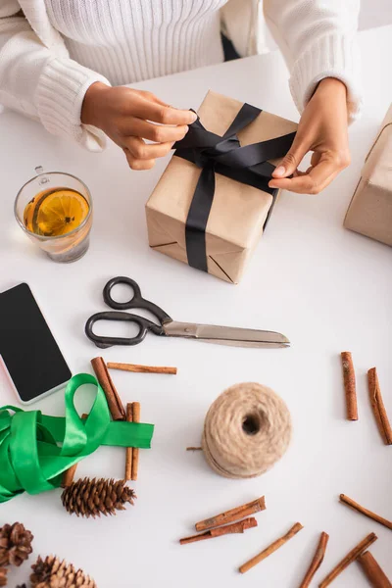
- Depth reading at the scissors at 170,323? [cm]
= 72.7
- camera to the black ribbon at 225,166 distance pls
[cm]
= 71.5
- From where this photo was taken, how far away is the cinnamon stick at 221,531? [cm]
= 66.2
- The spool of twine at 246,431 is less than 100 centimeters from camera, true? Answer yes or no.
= yes
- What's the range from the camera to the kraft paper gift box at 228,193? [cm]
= 71.1
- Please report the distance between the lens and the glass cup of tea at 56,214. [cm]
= 75.2
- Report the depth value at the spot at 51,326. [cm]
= 73.9
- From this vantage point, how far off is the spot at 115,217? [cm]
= 79.2
